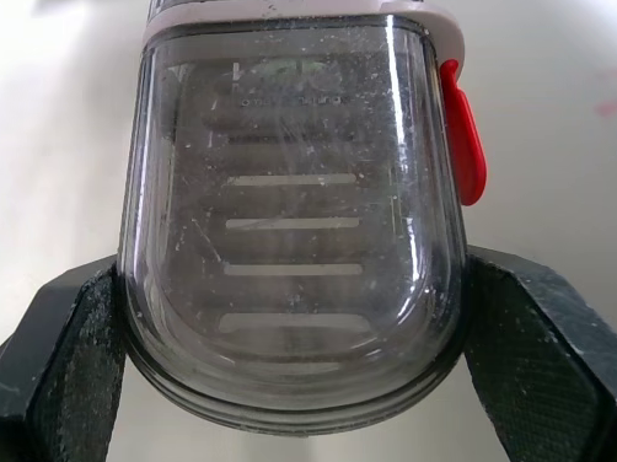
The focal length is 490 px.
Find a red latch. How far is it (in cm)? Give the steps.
Location: (465, 148)
Edge pixels: (448, 60), (476, 201)
Size in the image = √((476 − 448)² + (201 − 60)²) = 144 px
Physical size ≈ 3.0 cm
Depth = focal length × physical size ÷ size in the image = 490 × 3.0 ÷ 144 = 10.2 cm
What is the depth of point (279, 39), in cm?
9.3
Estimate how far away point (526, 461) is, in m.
0.073
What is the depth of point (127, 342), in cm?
8.9
